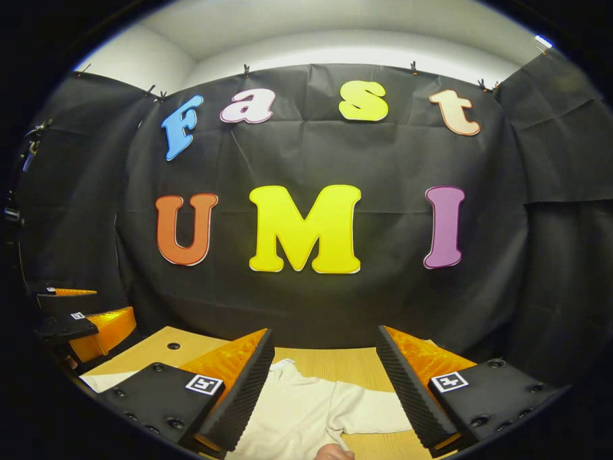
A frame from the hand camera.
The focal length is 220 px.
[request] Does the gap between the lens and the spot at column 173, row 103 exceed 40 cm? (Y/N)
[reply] Y
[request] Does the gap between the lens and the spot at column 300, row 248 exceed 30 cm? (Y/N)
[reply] Y
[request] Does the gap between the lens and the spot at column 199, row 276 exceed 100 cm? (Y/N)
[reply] N
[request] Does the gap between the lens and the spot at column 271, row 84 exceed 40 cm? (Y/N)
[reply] Y
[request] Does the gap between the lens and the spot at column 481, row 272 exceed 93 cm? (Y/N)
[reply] N
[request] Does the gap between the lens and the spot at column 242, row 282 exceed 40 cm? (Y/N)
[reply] Y
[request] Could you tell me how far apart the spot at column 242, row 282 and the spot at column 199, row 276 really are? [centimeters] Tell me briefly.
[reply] I'd say 18.5 cm.
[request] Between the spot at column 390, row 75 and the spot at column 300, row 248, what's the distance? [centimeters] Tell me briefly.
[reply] Best guess: 93.4 cm.
